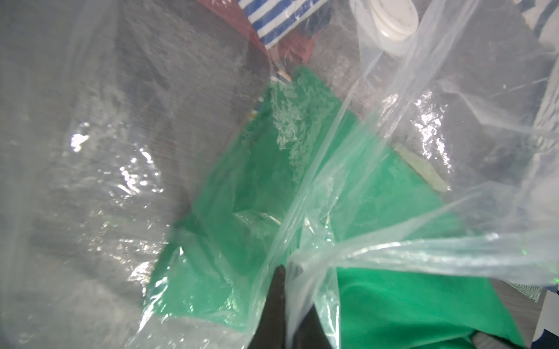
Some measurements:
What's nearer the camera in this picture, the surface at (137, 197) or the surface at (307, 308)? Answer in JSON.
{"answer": "surface at (307, 308)"}
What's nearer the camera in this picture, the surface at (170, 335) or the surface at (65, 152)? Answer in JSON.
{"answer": "surface at (65, 152)"}
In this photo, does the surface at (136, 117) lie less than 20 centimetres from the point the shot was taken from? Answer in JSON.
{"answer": true}
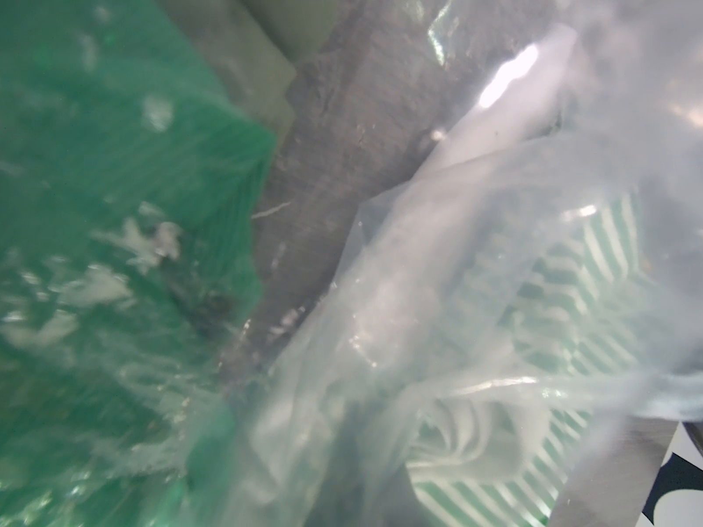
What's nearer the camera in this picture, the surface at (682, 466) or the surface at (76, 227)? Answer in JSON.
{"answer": "surface at (76, 227)"}
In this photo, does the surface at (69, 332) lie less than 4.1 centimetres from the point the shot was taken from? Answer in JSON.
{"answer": false}
